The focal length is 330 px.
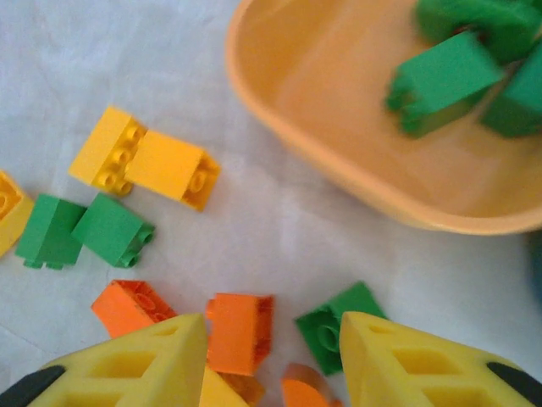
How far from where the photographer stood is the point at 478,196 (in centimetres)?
17.7

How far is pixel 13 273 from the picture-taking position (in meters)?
0.22

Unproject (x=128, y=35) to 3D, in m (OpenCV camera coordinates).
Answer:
(-0.106, -0.129, 0.252)

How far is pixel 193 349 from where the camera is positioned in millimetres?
80

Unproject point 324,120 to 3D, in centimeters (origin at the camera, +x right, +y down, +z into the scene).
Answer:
(3.5, -5.1, 20.4)

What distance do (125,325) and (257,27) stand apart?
0.539 ft

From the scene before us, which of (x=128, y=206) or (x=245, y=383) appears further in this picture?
(x=128, y=206)

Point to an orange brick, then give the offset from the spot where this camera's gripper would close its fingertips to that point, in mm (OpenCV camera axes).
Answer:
(241, 331), offset (-12, 19, 48)

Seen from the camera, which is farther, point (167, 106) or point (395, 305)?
point (167, 106)

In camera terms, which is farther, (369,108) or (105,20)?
(105,20)

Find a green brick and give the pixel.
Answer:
(334, 326)

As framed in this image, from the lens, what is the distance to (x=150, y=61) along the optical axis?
242mm

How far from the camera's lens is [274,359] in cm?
18.0

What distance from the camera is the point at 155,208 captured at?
8.41 inches

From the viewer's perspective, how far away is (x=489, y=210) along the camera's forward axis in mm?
168

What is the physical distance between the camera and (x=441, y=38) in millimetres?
191

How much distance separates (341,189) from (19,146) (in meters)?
0.24

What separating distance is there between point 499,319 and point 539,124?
9.9cm
